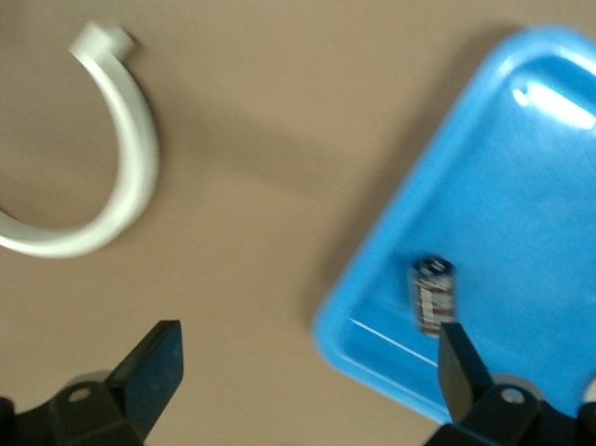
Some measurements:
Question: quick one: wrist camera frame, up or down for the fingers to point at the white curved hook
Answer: Up.

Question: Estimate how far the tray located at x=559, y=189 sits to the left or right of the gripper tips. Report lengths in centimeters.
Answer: Right: 15.8 centimeters.

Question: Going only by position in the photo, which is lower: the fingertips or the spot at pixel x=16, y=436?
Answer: The spot at pixel x=16, y=436.

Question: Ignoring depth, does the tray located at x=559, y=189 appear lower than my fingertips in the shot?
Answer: No.

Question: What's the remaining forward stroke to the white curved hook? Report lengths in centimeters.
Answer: Approximately 12.8 centimeters.

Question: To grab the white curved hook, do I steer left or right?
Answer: Left.

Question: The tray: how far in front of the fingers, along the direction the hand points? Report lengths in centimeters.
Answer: Approximately 12.9 centimeters.

